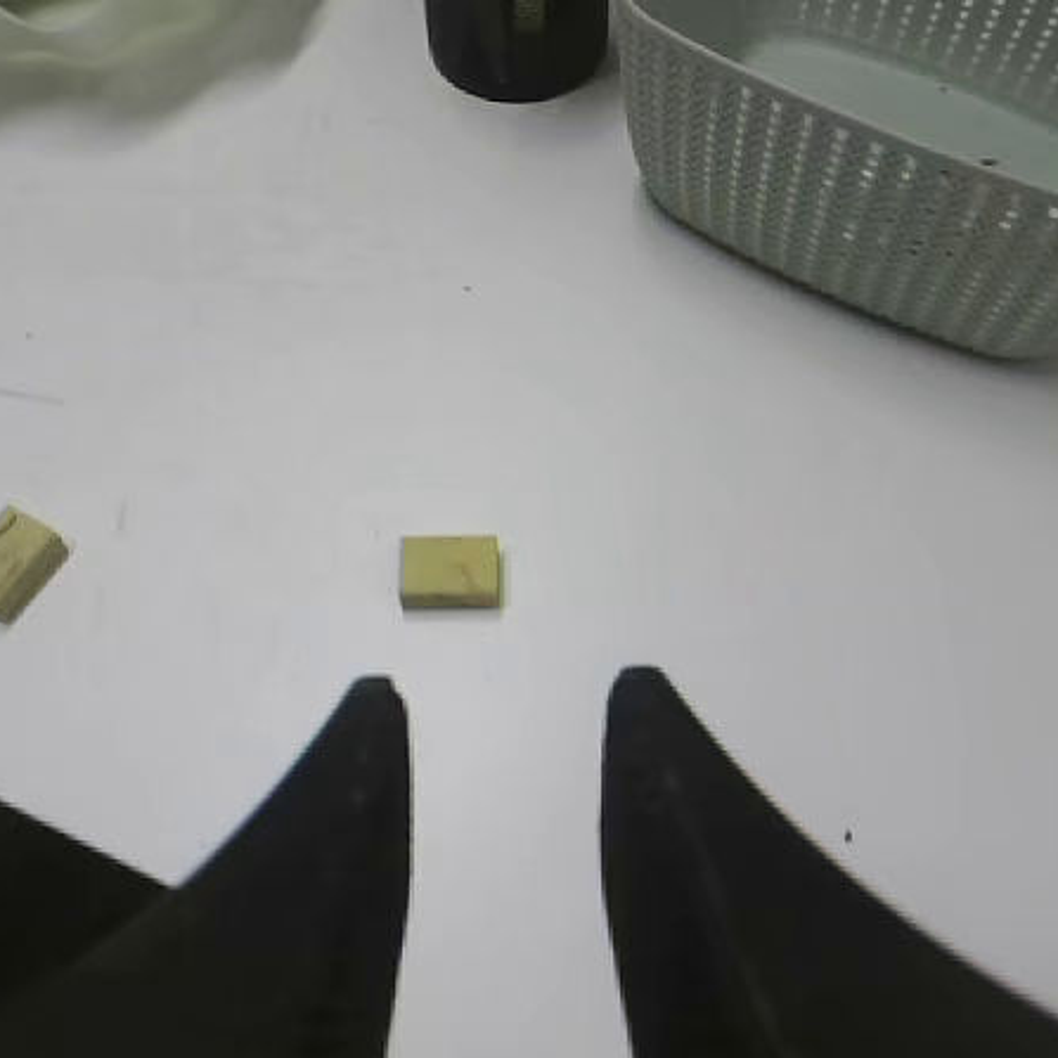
Operator: Guess how far the eraser at pixel <450, 571> is from the lens. [inches]
Robot: 13.9 inches.
Operator: I'd like to know the width of the eraser at pixel <450, 571>. [inches]
Robot: 1.3 inches.
